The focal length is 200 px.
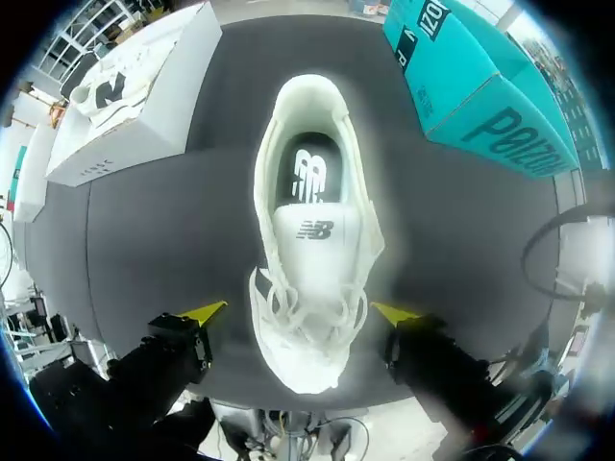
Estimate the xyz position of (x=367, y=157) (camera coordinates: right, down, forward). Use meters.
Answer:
(0.078, -0.087, 0.219)

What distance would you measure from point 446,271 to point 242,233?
0.857 ft

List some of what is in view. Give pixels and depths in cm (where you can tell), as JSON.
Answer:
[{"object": "insole", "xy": [309, 173], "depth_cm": 17.8}, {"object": "tongue", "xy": [313, 236], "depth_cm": 12.8}, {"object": "laces", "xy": [303, 307]}]

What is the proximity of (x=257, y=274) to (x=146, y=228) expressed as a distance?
0.175 m

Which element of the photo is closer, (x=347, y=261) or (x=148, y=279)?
(x=347, y=261)

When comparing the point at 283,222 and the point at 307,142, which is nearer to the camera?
the point at 283,222

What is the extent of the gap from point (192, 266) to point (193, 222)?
54 mm

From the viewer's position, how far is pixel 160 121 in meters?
0.158

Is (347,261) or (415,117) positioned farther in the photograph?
(415,117)

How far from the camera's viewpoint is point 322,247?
5.00 inches

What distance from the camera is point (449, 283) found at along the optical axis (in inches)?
8.40

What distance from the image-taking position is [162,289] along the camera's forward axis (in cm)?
22.1

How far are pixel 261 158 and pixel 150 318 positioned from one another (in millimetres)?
281

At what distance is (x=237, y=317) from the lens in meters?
0.218

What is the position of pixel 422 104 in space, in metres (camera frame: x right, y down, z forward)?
(0.164, -0.172, 0.198)

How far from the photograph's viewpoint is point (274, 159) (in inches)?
5.82

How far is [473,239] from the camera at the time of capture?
0.701 feet

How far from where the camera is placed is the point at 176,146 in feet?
0.661
